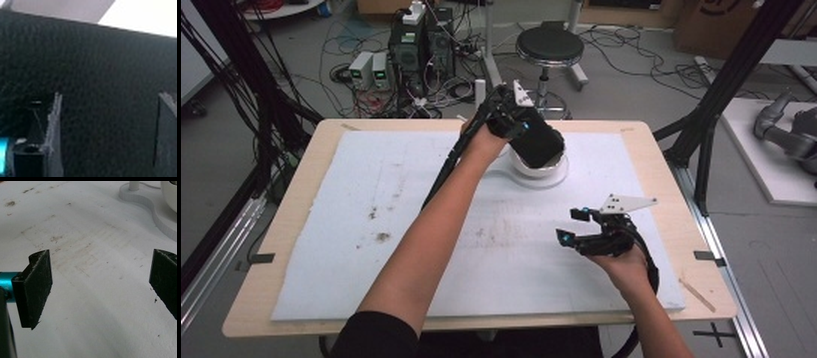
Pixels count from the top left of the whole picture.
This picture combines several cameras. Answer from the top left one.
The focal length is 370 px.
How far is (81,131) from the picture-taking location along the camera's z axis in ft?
0.401

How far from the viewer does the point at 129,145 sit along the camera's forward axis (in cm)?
14.0

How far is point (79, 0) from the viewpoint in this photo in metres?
1.521

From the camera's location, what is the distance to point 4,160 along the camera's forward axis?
8.5cm

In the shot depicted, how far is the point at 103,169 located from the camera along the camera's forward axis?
0.128 metres

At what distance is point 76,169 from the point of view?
0.386 feet

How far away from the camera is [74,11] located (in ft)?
4.900
